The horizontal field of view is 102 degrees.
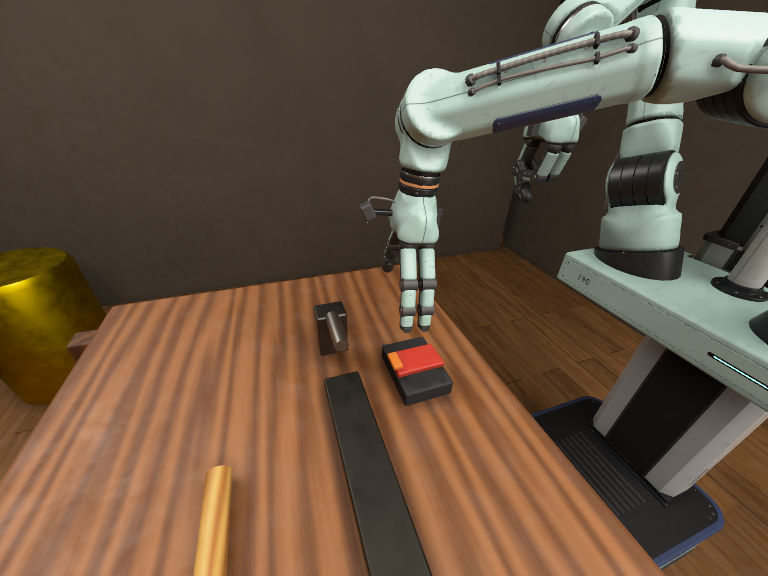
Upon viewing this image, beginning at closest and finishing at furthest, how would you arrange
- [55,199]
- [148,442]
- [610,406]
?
[148,442] < [610,406] < [55,199]

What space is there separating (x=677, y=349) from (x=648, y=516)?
2.228 feet

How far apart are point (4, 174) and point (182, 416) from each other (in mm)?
2119

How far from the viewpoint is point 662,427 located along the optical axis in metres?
0.923

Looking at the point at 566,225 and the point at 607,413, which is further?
the point at 566,225

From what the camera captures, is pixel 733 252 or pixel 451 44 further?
pixel 451 44

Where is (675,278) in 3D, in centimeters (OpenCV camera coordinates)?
(64.7, -2.1, 69.2)

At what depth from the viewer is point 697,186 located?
5.389 ft

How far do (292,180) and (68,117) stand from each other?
3.721 feet

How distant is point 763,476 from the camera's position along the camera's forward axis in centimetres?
128.3

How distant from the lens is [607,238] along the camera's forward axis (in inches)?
29.33

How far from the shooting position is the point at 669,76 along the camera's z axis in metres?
0.314

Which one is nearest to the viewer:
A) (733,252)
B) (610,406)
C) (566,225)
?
(733,252)

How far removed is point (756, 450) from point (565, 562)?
1760 millimetres

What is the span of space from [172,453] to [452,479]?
0.446m

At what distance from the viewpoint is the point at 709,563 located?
3.404ft

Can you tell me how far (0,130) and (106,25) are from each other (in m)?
0.750

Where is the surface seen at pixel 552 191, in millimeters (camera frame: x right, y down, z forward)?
(1350, -773, 2496)

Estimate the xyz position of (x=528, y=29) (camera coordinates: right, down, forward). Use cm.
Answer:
(98.0, -175.4, 211.4)

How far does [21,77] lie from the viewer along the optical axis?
148.0 cm

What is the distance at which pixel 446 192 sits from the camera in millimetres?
2553

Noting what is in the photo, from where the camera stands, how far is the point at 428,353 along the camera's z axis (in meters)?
0.639
